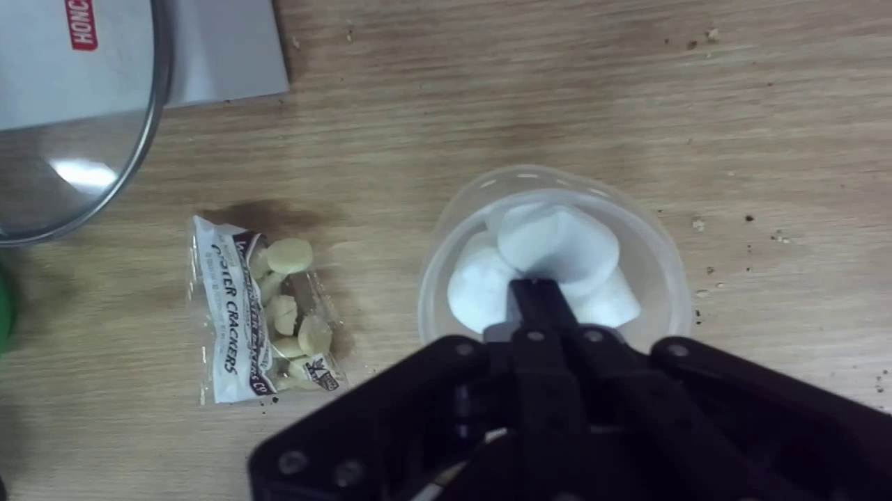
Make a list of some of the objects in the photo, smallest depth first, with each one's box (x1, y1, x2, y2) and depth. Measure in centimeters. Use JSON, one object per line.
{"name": "white marshmallow", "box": [497, 204, 620, 289], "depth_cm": 16.3}
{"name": "white marshmallow", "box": [485, 202, 551, 234], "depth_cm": 17.0}
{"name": "white paper", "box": [0, 0, 153, 130], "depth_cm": 17.1}
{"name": "white marshmallow", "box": [559, 267, 641, 328], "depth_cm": 17.4}
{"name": "white marshmallow", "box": [447, 232, 521, 334], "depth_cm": 17.6}

